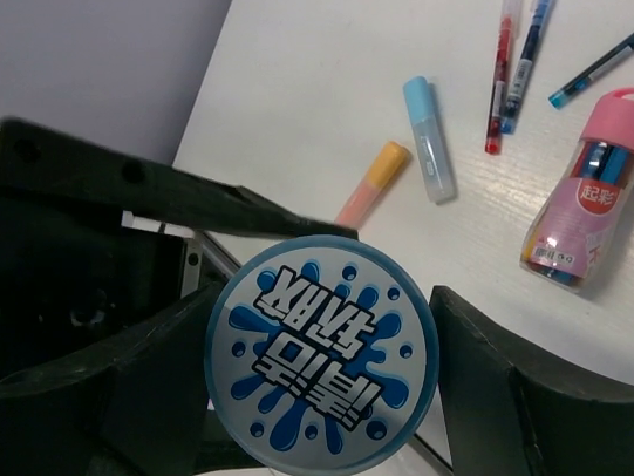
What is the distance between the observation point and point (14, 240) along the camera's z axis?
0.159 metres

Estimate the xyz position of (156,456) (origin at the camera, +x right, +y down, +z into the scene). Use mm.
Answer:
(-33, 45, 95)

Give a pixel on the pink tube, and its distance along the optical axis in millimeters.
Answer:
(592, 188), 274 millimeters

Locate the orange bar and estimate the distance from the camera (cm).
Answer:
(372, 181), 43.6 cm

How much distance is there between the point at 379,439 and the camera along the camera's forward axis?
109 millimetres

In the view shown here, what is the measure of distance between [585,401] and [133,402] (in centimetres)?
7.4

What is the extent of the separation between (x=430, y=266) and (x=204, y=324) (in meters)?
0.299

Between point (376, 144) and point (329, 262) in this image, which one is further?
point (376, 144)

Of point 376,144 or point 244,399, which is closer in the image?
point 244,399

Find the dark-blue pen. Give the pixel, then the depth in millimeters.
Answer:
(532, 39), 348 millimeters

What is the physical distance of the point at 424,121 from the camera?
40.1cm

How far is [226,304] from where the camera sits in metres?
0.119

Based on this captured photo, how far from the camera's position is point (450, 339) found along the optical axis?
112 millimetres

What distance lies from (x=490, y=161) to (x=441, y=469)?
252 millimetres

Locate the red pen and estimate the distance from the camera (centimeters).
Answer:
(502, 69), 36.4 centimeters

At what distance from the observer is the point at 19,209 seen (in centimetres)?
15.9

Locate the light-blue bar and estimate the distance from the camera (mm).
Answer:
(428, 140), 396 mm

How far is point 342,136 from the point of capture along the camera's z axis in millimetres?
494

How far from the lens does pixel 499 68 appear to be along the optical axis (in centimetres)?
36.5

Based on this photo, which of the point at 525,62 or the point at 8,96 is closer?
the point at 525,62

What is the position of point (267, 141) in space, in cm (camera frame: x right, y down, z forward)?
(-6.2, -12.3, 59.0)

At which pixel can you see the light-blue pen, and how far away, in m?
(626,46), 0.298 m

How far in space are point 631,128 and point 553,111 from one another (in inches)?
3.06
